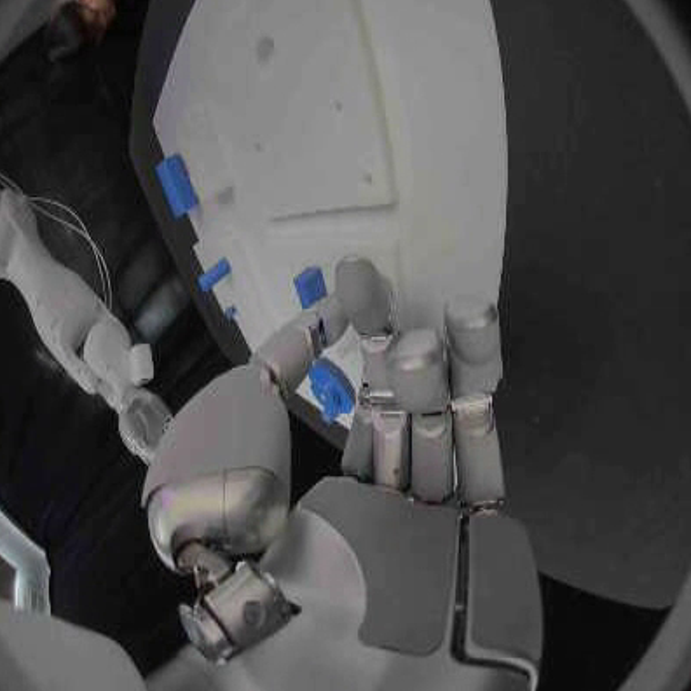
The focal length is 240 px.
In camera coordinates, the surface at <292, 129> has a depth of 4 inches.
The distance from the camera to the surface at <414, 203> comes out to 4 inches.
The surface at <391, 255> has a depth from the camera of 5 inches.
